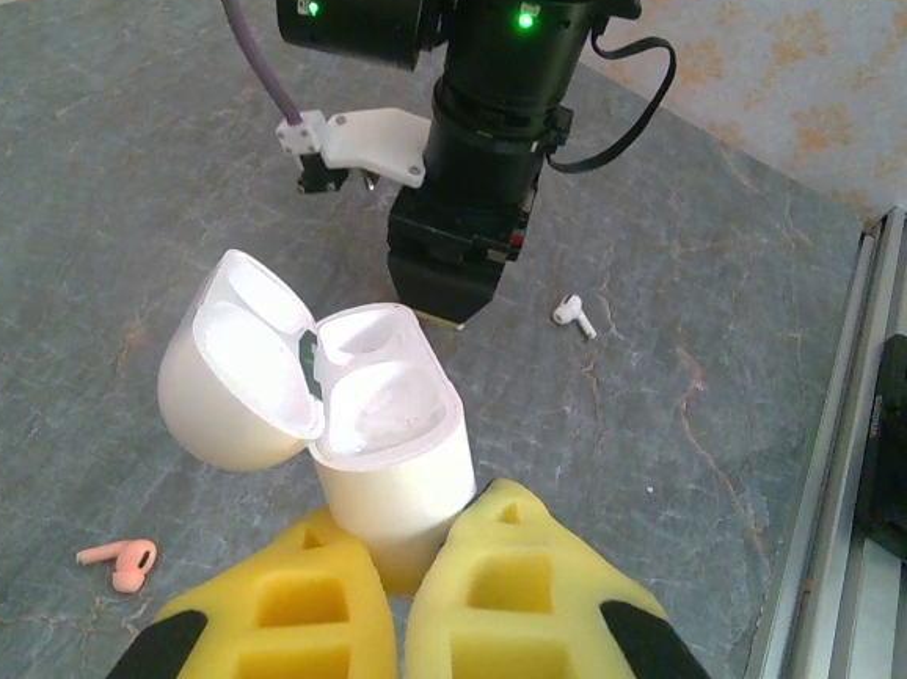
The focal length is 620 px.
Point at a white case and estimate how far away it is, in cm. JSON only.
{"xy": [250, 395], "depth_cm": 7.1}
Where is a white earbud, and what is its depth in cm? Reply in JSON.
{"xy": [570, 309], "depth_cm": 41.7}
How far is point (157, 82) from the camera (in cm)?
49.5
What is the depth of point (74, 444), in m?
0.301
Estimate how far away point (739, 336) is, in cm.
45.3
